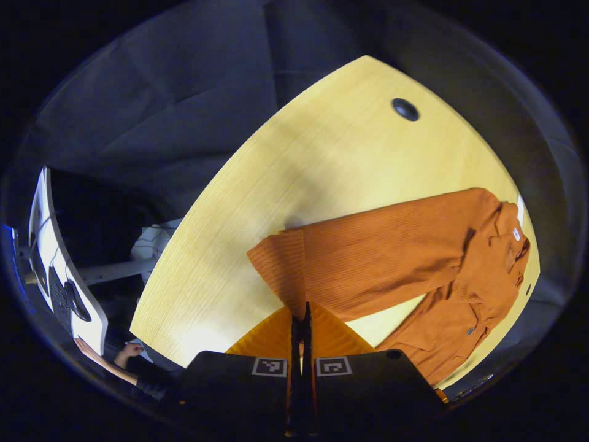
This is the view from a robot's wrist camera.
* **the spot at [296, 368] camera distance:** 64mm
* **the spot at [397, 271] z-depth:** 220mm
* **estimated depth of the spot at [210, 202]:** 214mm
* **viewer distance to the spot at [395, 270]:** 220mm
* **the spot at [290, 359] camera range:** 71mm
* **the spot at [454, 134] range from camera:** 228mm
